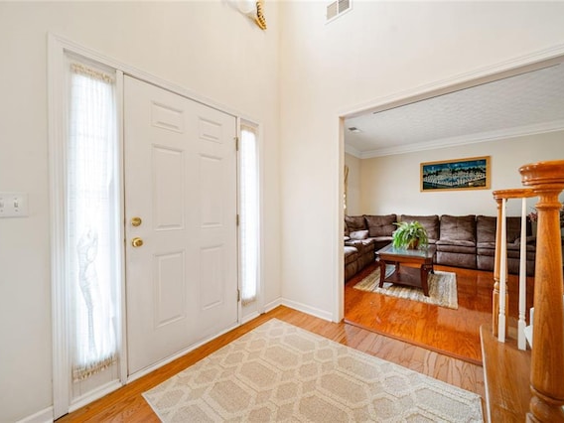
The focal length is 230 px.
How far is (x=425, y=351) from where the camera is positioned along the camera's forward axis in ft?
6.03

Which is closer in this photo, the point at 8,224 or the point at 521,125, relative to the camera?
the point at 8,224

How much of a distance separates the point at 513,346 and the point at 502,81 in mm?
3148

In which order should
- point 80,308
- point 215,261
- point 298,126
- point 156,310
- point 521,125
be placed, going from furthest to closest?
point 521,125
point 298,126
point 215,261
point 156,310
point 80,308

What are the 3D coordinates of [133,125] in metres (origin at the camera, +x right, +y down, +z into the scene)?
(-0.99, -0.58, 1.62)

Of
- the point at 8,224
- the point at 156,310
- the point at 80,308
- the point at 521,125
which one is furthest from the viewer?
the point at 521,125

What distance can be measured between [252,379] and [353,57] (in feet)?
9.42

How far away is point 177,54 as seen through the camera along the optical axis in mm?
1857

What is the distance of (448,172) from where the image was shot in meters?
5.00

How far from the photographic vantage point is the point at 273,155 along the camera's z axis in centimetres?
270

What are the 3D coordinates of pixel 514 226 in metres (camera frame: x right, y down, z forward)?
(4.12, 0.27, 3.96)

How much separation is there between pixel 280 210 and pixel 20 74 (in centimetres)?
215

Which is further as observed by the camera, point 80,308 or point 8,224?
point 80,308

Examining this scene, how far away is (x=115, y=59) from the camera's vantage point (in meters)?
1.54

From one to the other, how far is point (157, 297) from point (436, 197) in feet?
18.6

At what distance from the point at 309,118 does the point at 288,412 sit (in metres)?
2.50

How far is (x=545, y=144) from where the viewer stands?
4.06 metres

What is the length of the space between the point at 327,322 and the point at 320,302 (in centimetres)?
20

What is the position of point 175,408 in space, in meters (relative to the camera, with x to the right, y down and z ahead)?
(-0.62, 1.15, 1.39)

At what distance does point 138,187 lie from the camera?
5.38 ft

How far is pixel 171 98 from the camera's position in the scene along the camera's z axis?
1809 mm

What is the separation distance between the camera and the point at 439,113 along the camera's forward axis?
3771mm

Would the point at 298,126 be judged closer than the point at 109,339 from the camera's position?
No
